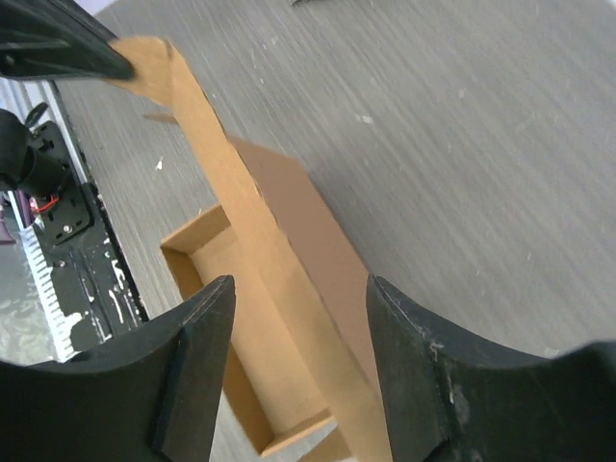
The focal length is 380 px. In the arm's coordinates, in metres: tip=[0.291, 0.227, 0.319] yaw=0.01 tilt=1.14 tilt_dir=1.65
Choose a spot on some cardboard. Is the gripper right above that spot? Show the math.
Cardboard: at (283, 240)
Spot straight below the gripper: (308, 290)
Error right in the image: about -0.012 m
Error up in the image: about 0.025 m
Image right, in the arm's axes = (cos(yaw), sin(yaw)) = (cos(0.01), sin(0.01)) = (1.000, 0.010)
Image up, in the arm's axes = (-sin(yaw), cos(yaw)) = (-0.010, 1.000)
Move = error right * image right + error up * image up = -0.012 * (1.000, 0.010) + 0.025 * (-0.010, 1.000) = (-0.012, 0.025) m
Target = tip + move = (0.291, 0.227) + (-0.012, 0.025) = (0.279, 0.252) m
Distance to move = sqrt((-0.012)^2 + 0.025^2) = 0.028 m
Lined up (within 0.02 m)? 0.028 >= 0.02, so no
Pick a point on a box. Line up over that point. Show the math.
Box: at (276, 401)
Spot straight below the gripper: (308, 290)
Error right in the image: about -0.076 m
Error up in the image: about -0.094 m
Image right, in the arm's axes = (cos(yaw), sin(yaw)) = (cos(0.01), sin(0.01)) = (1.000, 0.010)
Image up, in the arm's axes = (-sin(yaw), cos(yaw)) = (-0.010, 1.000)
Move = error right * image right + error up * image up = -0.076 * (1.000, 0.010) + (-0.094) * (-0.010, 1.000) = (-0.075, -0.095) m
Target = tip + move = (0.291, 0.227) + (-0.075, -0.095) = (0.216, 0.132) m
Distance to move = sqrt((-0.075)^2 + (-0.095)^2) = 0.121 m
Already lined up (within 0.02 m)? 0.121 >= 0.02, so no
